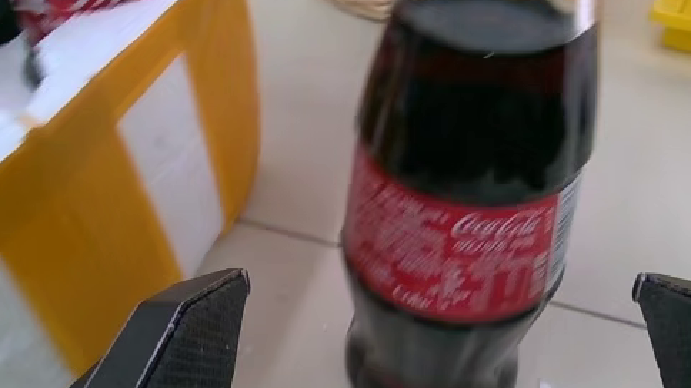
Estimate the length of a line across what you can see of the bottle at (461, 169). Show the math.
Physical span ≈ 4.9 cm
Edge pixels: (354, 155), (578, 185)
Apparent span = sqrt((578 - 354)^2 + (185 - 155)^2) = 226 px
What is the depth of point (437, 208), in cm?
11.4
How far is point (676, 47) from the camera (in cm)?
36.3
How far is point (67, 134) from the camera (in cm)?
12.9
